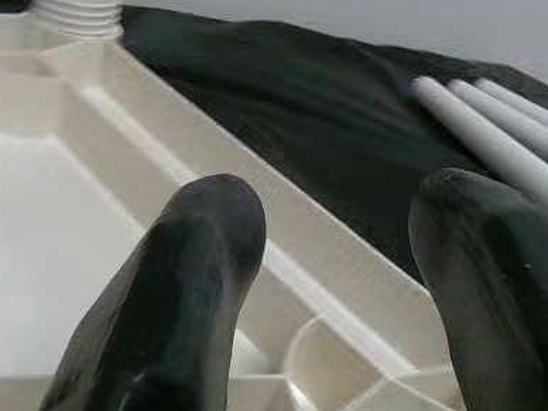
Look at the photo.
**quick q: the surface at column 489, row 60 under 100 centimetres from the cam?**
Yes

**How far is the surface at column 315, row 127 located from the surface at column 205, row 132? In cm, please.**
Approximately 11.9 centimetres.

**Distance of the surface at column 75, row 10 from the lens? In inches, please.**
Estimated at 13.1 inches.

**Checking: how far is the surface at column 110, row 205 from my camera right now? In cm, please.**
Its depth is about 24.9 centimetres.

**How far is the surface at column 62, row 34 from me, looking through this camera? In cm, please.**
Approximately 33.8 centimetres.

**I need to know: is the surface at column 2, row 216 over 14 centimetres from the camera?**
Yes

